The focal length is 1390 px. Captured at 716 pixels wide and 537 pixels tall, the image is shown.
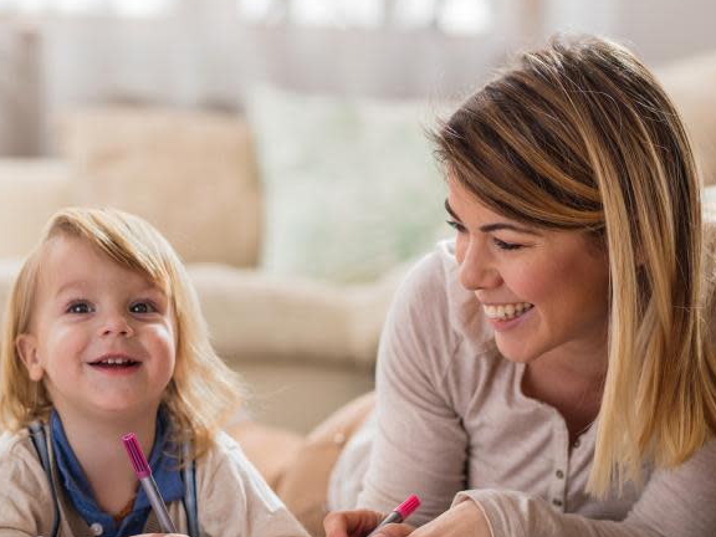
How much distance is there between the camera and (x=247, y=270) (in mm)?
3106

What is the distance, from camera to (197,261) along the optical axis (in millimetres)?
3026

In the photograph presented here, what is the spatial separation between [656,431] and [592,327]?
0.49 ft

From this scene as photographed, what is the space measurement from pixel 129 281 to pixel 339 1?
2.62 m

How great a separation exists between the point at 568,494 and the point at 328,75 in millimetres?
2562

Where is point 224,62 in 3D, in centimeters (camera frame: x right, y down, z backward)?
(-36, -56, -379)

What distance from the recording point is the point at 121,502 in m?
1.45

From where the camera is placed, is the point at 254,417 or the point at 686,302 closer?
the point at 686,302

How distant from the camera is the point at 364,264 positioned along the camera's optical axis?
115 inches

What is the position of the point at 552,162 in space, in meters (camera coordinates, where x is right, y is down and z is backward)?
(0.18, -0.10, -1.30)

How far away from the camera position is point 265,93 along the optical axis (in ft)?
10.8

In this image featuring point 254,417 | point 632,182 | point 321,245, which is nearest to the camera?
point 632,182

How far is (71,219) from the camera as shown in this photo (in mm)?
1463

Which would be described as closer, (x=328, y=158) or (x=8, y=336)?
(x=8, y=336)

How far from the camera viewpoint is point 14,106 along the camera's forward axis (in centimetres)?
380

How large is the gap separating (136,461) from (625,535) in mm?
486

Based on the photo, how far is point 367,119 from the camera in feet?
10.5

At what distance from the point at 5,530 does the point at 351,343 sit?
3.72 feet

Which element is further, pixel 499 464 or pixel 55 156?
pixel 55 156

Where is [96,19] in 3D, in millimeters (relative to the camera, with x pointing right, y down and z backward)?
(-712, -679, -3761)

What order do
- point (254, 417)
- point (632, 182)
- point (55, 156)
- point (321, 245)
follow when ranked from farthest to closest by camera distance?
point (55, 156) → point (321, 245) → point (254, 417) → point (632, 182)

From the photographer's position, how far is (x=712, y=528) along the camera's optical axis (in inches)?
55.6

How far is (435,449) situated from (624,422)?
0.25m
